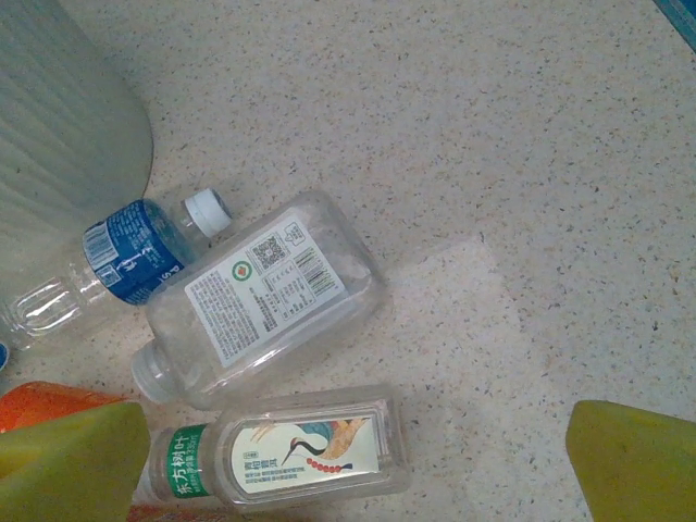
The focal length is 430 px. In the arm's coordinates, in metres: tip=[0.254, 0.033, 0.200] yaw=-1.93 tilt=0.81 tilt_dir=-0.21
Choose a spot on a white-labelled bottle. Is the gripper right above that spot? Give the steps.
White-labelled bottle: pixel (296, 276)
Spot straight below the gripper: (394, 417)
Error right in the image ≈ -0.056 m
Error up in the image ≈ 0.080 m
Image right, in the arm's axes = (cos(yaw), sin(yaw)) = (cos(-1.93), sin(-1.93)) = (-0.352, -0.936)
Image up, in the arm's axes = (-sin(yaw), cos(yaw)) = (0.936, -0.352)
Move = error right * image right + error up * image up = -0.056 * (-0.352, -0.936) + 0.080 * (0.936, -0.352) = (0.095, 0.024) m
Target = tip + move = (0.254, 0.033) + (0.095, 0.024) = (0.349, 0.057) m
Length of the move = sqrt(0.095^2 + 0.024^2) = 0.098 m
Lined up (within 0.02 m)? 0.098 >= 0.02, so no
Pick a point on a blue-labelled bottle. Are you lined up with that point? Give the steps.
Blue-labelled bottle: pixel (126, 255)
Spot straight below the gripper: (394, 417)
Error right in the image ≈ -0.165 m
Error up in the image ≈ 0.097 m
Image right, in the arm's axes = (cos(yaw), sin(yaw)) = (cos(-1.93), sin(-1.93)) = (-0.352, -0.936)
Image up, in the arm's axes = (-sin(yaw), cos(yaw)) = (0.936, -0.352)
Move = error right * image right + error up * image up = -0.165 * (-0.352, -0.936) + 0.097 * (0.936, -0.352) = (0.149, 0.120) m
Target = tip + move = (0.254, 0.033) + (0.149, 0.120) = (0.403, 0.153) m
Length of the move = sqrt(0.149^2 + 0.120^2) = 0.191 m
Lined up (within 0.02 m)? 0.191 >= 0.02, so no
